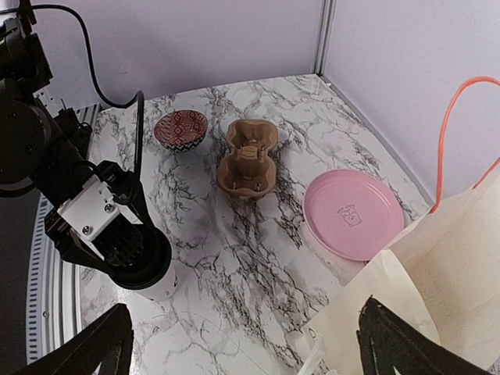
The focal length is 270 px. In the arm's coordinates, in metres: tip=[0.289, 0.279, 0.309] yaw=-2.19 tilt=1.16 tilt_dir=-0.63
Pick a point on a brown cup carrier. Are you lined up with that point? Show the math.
Brown cup carrier: pixel (248, 156)
Going straight down, the gripper lands at: (241, 362)
Gap right in the image: about 0.017 m
Gap up in the image: about 0.353 m
Image right, in the arm's axes = (cos(yaw), sin(yaw)) = (cos(-2.19), sin(-2.19)) = (-0.580, -0.814)
Image up, in the arm's axes = (-sin(yaw), cos(yaw)) = (0.814, -0.580)
Move = gap right * image right + gap up * image up = 0.017 * (-0.580, -0.814) + 0.353 * (0.814, -0.580) = (0.277, -0.219) m
Goal = tip + move = (0.289, 0.279) + (0.277, -0.219) = (0.566, 0.060) m
Distance to move = sqrt(0.277^2 + (-0.219)^2) = 0.353 m
Lined up (within 0.02 m)? 0.353 >= 0.02, so no
